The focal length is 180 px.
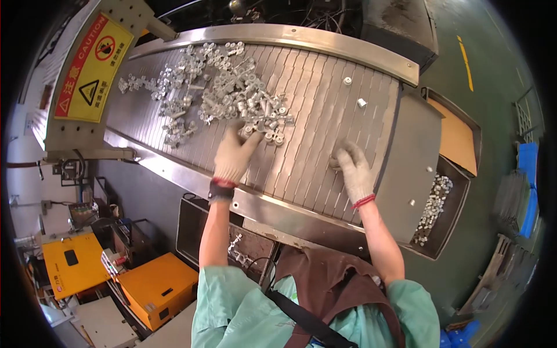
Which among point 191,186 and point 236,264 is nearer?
point 191,186

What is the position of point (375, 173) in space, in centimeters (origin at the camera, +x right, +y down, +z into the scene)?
(28.3, -0.9, 47.7)

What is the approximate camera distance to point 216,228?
1.196ft

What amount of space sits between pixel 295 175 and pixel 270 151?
105mm

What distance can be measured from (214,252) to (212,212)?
0.092 meters

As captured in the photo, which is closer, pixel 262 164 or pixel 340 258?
pixel 340 258

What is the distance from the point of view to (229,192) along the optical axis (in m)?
0.396

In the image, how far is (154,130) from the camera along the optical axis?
658 mm

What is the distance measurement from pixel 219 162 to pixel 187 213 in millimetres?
520

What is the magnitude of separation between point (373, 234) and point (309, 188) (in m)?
0.225

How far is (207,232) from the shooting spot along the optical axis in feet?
1.187

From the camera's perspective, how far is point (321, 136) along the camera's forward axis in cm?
50.2

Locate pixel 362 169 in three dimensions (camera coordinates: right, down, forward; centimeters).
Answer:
(19.8, -1.7, 39.6)

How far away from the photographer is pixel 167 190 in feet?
6.381

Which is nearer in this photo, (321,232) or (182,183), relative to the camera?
(321,232)

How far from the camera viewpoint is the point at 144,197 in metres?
2.075

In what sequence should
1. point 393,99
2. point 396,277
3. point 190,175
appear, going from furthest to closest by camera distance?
point 190,175 > point 393,99 > point 396,277

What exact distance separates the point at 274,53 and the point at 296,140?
33.1cm

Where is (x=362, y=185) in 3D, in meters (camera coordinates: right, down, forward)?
(0.192, 0.020, 0.385)

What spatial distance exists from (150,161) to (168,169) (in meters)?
0.146

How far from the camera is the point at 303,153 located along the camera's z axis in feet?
1.686

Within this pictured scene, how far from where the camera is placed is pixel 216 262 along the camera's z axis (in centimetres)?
33.5

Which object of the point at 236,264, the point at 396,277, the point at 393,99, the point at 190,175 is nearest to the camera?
the point at 396,277
